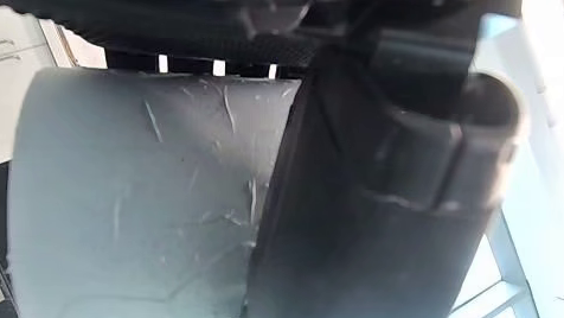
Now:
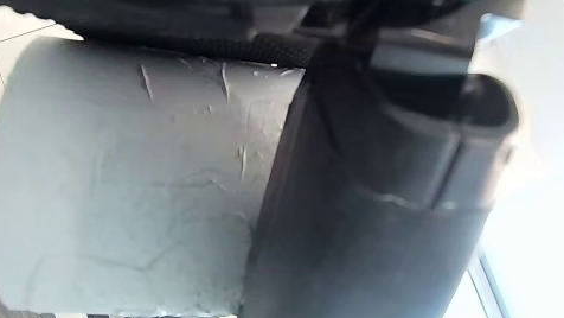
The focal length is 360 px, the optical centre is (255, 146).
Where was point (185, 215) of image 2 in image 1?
moved
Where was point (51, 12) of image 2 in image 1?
on the gripper
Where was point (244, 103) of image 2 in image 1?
moved
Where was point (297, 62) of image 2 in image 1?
moved
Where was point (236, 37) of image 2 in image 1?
on the gripper
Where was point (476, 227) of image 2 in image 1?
on the gripper
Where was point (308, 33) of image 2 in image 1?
on the gripper
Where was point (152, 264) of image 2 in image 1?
moved
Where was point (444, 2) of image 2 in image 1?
on the gripper
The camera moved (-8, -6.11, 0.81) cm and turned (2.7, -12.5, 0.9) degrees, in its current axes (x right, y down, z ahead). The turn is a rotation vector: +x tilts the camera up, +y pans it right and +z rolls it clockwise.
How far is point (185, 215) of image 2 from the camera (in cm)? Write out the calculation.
Same point in image 1: it moved, so can't triangulate
Depth ≈ 7.9 cm
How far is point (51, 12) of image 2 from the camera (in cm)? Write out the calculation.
Same point in image 1: it moves with the camera, so can't triangulate
Depth ≈ 6.2 cm
